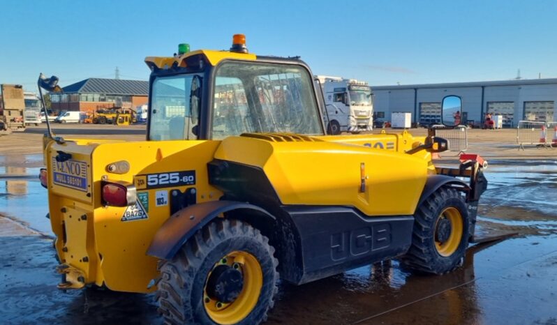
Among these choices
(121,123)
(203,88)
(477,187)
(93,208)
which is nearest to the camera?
(93,208)

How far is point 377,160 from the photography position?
4480 mm

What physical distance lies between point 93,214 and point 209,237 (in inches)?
31.6

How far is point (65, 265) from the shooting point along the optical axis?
3926mm

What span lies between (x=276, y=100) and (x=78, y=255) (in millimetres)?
2138

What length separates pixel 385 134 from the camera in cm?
564

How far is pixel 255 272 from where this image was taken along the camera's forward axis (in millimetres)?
3836

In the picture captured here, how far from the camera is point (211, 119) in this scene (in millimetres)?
4145

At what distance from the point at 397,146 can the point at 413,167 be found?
0.82 metres

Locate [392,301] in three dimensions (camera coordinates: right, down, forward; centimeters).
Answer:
(104, 127, 462)

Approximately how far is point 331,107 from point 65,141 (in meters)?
29.6

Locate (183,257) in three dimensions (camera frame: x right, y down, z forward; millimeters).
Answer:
(-650, 646, 3469)

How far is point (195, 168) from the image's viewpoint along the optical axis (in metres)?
3.90

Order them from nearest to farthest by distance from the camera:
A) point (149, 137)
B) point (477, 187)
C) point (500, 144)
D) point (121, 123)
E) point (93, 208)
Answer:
point (93, 208), point (149, 137), point (477, 187), point (500, 144), point (121, 123)

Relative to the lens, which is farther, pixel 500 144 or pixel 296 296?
pixel 500 144

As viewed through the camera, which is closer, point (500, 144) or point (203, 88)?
point (203, 88)

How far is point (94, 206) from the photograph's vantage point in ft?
11.4

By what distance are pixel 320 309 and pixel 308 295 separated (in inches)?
13.7

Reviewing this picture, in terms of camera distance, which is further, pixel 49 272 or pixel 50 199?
pixel 49 272

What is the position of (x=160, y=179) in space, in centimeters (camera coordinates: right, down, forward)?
(-87, 13, 372)

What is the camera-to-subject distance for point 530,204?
9344mm

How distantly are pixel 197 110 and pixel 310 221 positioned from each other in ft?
4.30

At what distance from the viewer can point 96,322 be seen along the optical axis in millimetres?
4129
